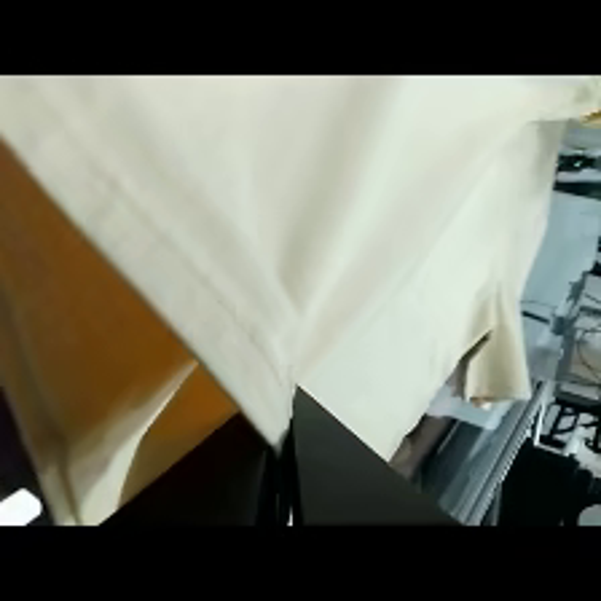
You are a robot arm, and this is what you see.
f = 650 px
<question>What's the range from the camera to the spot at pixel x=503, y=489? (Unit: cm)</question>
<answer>It's 80.4 cm away.</answer>
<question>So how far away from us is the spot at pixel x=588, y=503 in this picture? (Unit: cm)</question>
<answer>76.4 cm, roughly.</answer>
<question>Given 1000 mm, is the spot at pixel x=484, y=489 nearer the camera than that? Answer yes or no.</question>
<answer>yes</answer>
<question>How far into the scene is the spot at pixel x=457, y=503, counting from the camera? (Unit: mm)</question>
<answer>Depth: 707 mm.</answer>
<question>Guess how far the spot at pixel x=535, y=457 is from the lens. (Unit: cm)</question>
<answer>Around 81.6 cm.</answer>
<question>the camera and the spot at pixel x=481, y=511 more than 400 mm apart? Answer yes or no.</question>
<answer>yes</answer>
